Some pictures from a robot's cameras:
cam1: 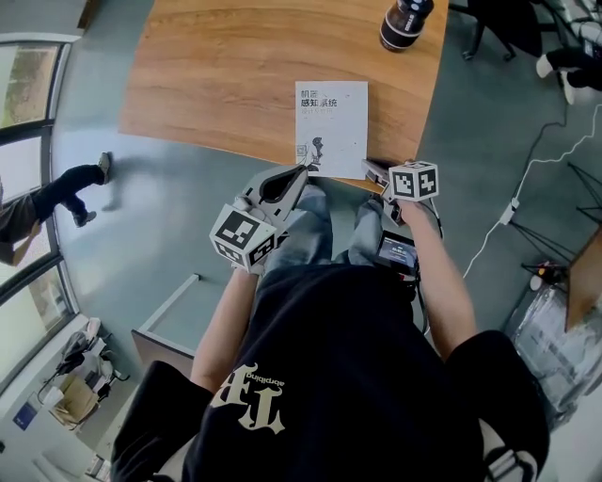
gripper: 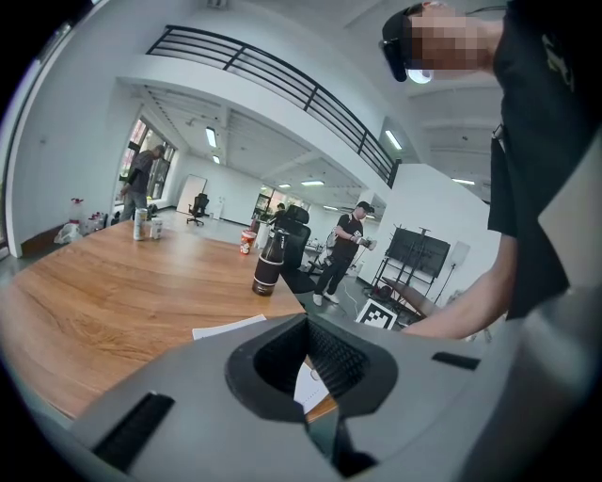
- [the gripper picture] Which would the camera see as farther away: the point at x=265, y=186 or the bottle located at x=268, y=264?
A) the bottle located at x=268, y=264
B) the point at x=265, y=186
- B)
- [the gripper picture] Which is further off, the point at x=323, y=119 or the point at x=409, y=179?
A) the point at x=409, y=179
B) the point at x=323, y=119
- A)
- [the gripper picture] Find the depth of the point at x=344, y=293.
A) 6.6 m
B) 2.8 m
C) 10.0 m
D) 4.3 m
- B)
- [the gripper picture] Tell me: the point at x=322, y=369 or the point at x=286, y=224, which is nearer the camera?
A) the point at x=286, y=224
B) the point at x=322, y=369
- B)
